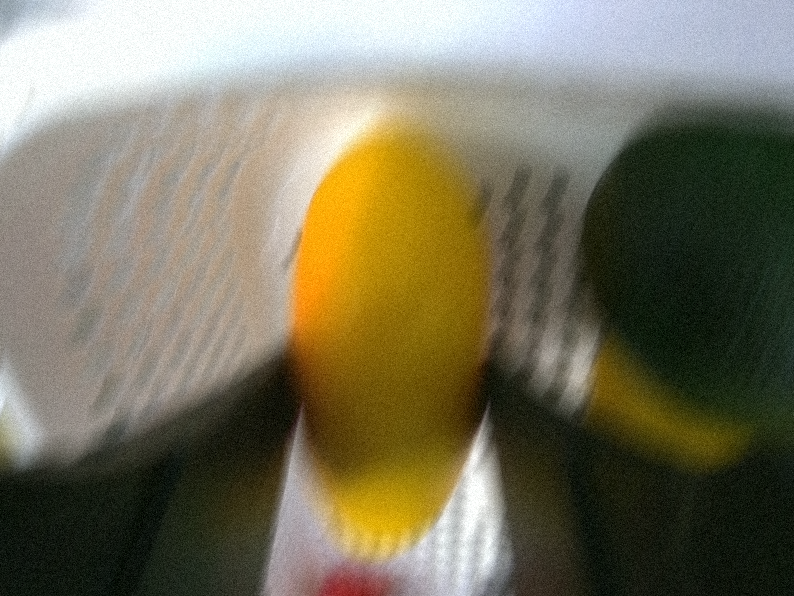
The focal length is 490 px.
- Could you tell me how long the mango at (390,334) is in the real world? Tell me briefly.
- Measured end to end, the mango at (390,334) is approximately 114 mm.
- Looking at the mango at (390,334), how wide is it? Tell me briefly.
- The width across the mango at (390,334) works out to 48 mm.
